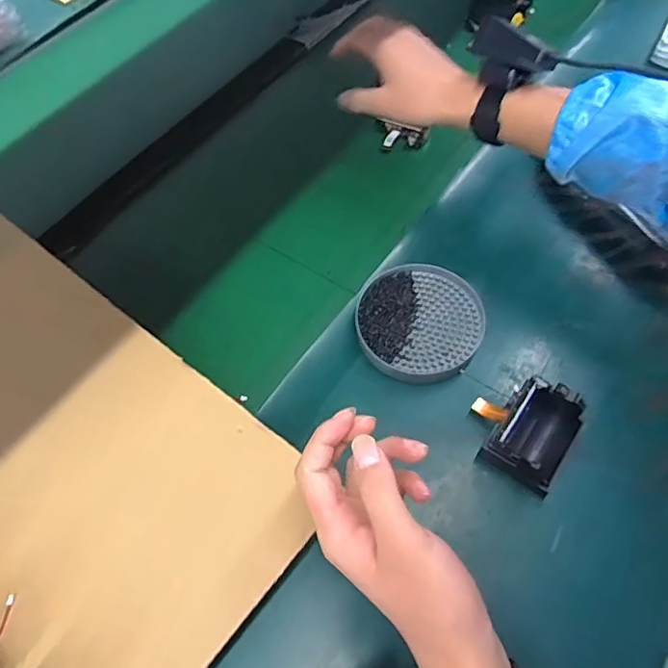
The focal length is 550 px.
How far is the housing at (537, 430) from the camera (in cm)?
44.5
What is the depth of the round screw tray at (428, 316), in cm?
51.2
